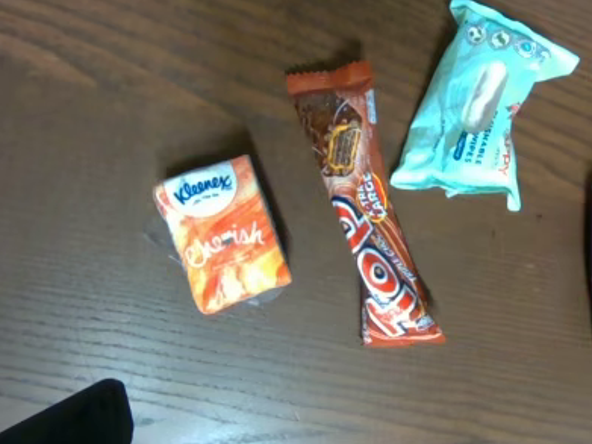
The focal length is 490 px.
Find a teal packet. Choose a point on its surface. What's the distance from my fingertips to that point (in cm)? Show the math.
Where the fingertips would meet: pixel (359, 409), depth ≈ 9.5 cm
Teal packet: pixel (500, 58), depth ≈ 28.3 cm
Ahead = object depth - fingertip depth = 28.3 - 9.5 = 18.8 cm
Right of the fingertips ≈ 7.9 cm
Down from the fingertips ≈ -13.5 cm
Distance = sqrt(ahead^2 + right^2 + down^2) = sqrt(18.8^2 + 7.9^2 + (-13.5)^2) = 24.5 cm
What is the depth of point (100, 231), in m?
0.271
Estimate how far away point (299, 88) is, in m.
0.286
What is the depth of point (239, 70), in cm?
28.5
